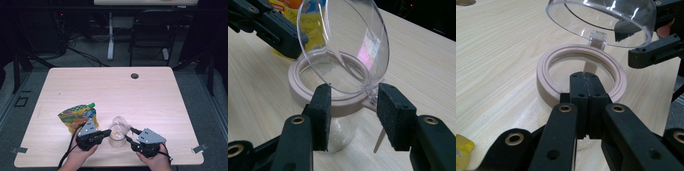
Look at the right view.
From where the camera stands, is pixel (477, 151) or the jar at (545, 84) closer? The jar at (545, 84) is closer to the camera.
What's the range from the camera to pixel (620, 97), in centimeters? Approximately 10.8 cm.
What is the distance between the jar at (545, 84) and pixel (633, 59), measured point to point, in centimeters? Looks like 7.7 cm.
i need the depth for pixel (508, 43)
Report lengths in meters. That's 0.302 m.
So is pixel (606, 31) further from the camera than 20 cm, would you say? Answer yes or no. No
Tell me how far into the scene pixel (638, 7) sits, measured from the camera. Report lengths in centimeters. Somewhere near 11.7 cm.
